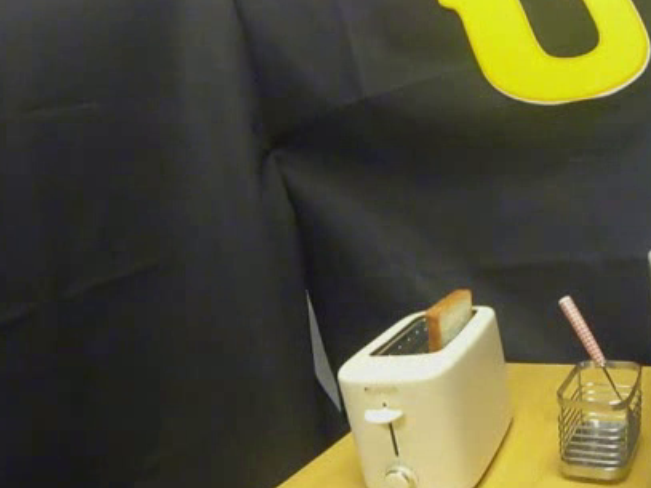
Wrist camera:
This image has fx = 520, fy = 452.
1. Range to the tan slice near (448, 316) in cm? Reply in plain English.
Maybe 49.0 centimeters.
2. The tan slice near (448, 316) is how far from the pink-and-white striped straw near (583, 332) in cm? Reply in plain English.
~15.1 centimeters
3. Can you estimate how far the spot at pixel (631, 208) is from the spot at pixel (544, 378) in cm? Reply in plain English.
Around 31.7 centimeters.
4. Tell me the depth offset from the pink-and-white striped straw near (583, 332) to the spot at pixel (631, 208). Give it in cm. Reply in plain English.
Something like 15.7 centimeters.
5. Is the spot at pixel (346, 5) farther from the camera than the spot at pixel (544, 378), or is it the other way around? Reply in plain English.
It would be the spot at pixel (346, 5).
6. What's the camera's distance to the spot at pixel (515, 74) in cm? Reply in plain English.
72.4 centimeters from the camera.
7. what depth is the spot at pixel (53, 220) at
Give it in cm. Reply in plain English.
About 70.2 centimeters from the camera.
